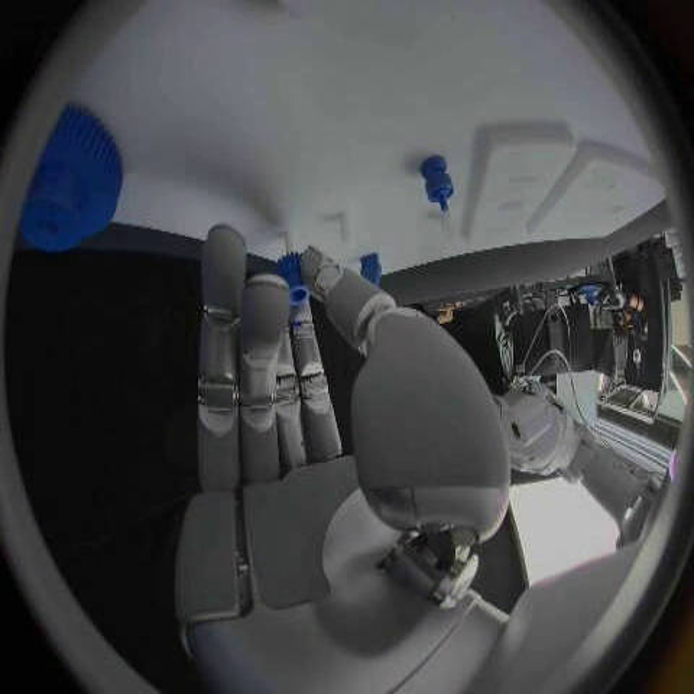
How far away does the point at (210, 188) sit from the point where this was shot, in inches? 2.7 in
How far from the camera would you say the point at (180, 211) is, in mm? 73 mm
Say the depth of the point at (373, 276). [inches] 7.1 in
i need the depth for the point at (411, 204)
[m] 0.112 m
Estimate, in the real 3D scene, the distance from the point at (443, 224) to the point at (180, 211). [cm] 18.4 cm
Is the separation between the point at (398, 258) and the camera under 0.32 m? yep
